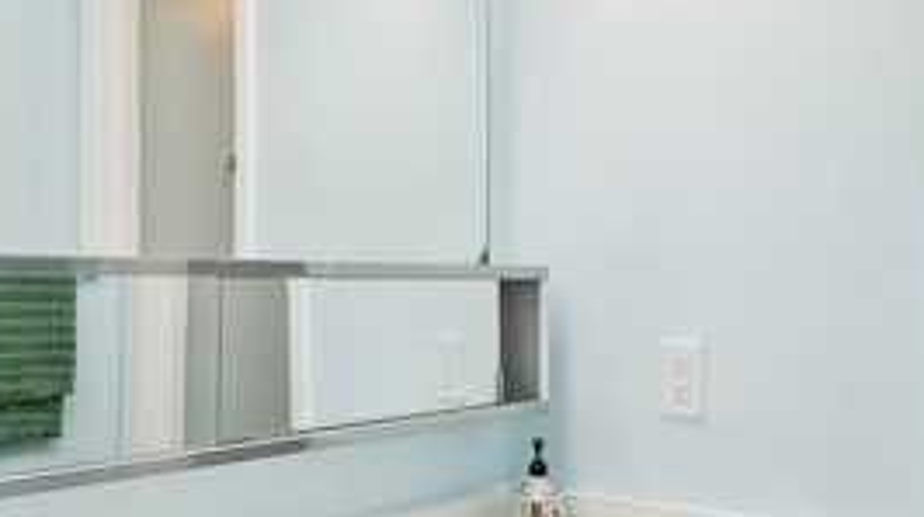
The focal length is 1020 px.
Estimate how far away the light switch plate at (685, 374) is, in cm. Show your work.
Edges: (682, 337), (682, 421)
True size ≈ 12.1 cm
Size in the image = 421 - 337 = 84 px
Distance = focal length * true size / size in the image = 1020 * 12.1 / 84 = 146.9 cm
